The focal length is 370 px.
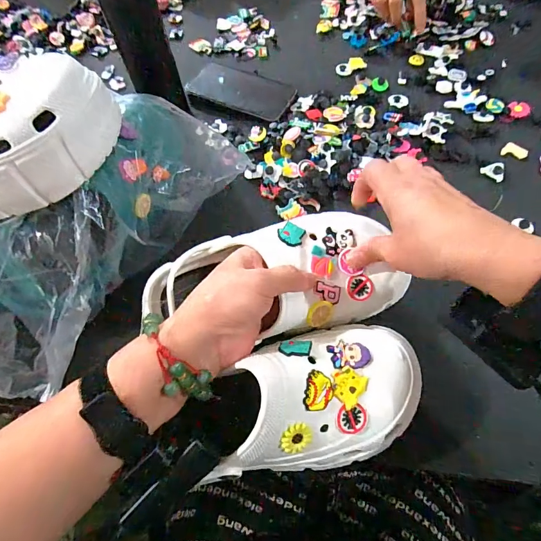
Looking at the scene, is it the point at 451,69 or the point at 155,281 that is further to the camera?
the point at 451,69

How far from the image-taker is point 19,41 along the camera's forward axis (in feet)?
2.125

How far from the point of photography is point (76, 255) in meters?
0.325

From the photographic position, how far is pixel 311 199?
1.534 ft

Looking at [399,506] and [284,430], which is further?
[399,506]

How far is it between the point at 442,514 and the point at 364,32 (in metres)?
0.717

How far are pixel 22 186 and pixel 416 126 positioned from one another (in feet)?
1.524

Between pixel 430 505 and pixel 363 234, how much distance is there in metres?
0.370

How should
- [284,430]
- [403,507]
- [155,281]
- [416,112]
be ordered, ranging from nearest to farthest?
[284,430]
[155,281]
[403,507]
[416,112]

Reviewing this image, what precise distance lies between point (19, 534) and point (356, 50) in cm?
70.2

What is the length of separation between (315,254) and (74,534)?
26.8 cm

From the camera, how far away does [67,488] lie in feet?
0.843

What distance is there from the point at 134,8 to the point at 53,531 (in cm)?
50.4

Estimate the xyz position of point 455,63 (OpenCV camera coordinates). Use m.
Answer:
(0.283, -0.315, 0.566)

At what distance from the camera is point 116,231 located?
1.154ft

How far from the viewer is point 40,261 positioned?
32.4 cm

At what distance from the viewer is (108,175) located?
13.24 inches

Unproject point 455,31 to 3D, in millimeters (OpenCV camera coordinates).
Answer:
(296, -384, 594)

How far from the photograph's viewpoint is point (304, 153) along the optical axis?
0.484m

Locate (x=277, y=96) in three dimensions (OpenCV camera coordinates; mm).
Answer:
(11, -258, 550)

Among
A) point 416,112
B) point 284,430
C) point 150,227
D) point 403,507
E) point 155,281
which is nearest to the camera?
point 284,430

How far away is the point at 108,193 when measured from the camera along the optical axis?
1.109ft

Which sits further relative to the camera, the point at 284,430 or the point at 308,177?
the point at 308,177
